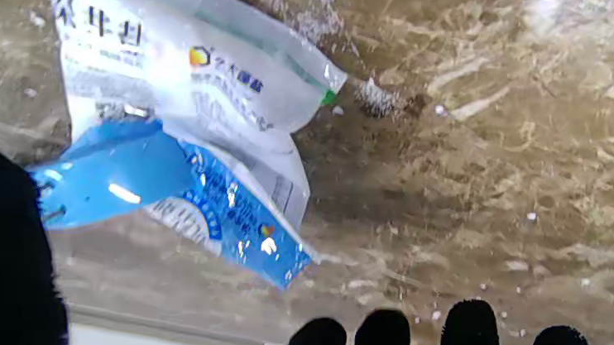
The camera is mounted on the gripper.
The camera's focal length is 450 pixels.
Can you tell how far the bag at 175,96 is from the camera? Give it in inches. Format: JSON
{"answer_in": 7.1}

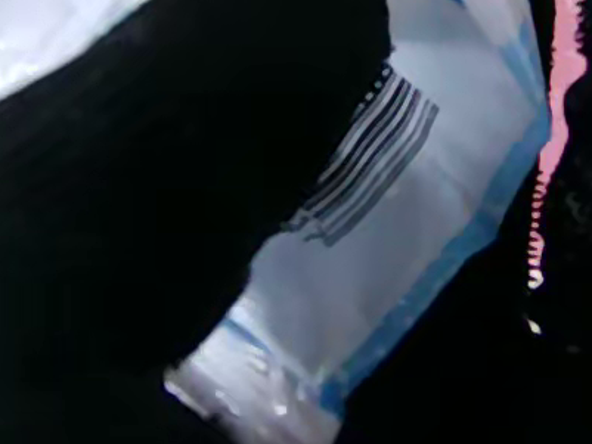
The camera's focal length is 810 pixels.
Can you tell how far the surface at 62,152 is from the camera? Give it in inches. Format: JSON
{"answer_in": 2.7}

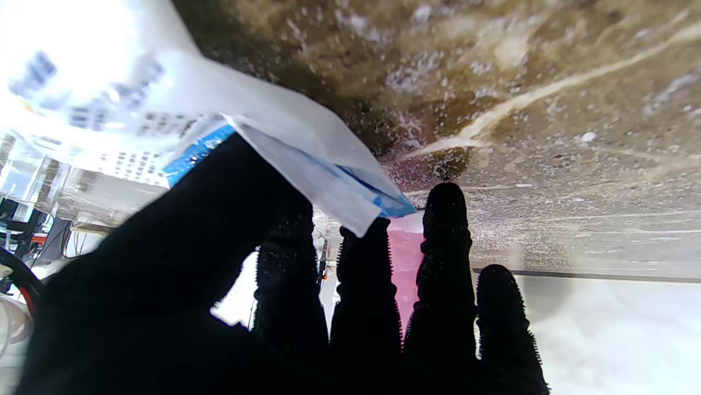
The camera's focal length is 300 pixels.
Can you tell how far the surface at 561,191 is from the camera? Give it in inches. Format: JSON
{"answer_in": 5.1}

